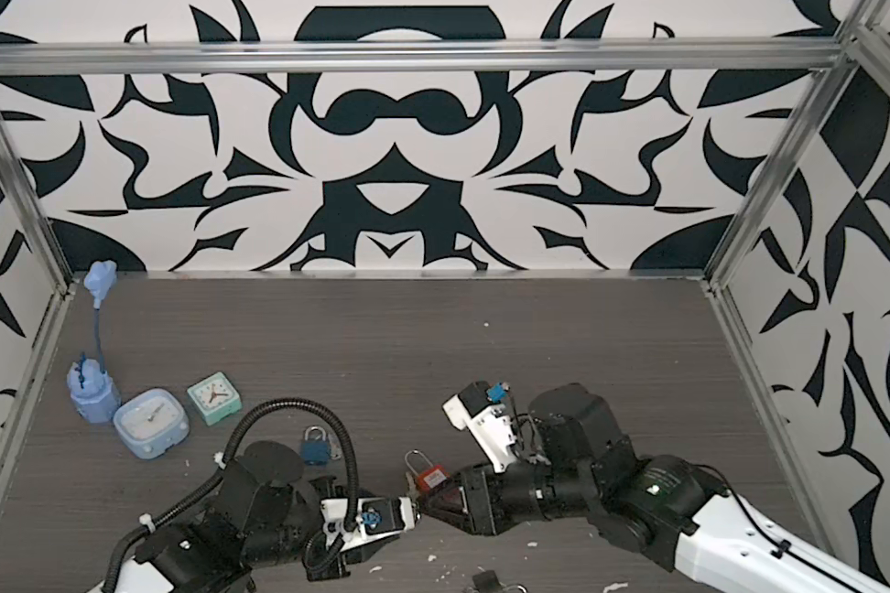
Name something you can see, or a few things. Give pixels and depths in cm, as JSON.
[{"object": "black padlock", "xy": [487, 585], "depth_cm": 88.5}, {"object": "blue flower toy", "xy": [94, 397], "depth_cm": 99.9}]
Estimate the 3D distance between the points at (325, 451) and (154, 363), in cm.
33.2
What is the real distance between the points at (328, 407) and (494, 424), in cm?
20.3
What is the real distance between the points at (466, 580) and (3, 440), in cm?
73.3
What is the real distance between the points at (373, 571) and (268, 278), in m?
0.59
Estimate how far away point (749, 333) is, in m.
1.22
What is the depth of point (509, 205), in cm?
118.5
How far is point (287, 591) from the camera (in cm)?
88.6
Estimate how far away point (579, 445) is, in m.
0.60
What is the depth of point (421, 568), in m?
0.91
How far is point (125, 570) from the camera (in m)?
0.56
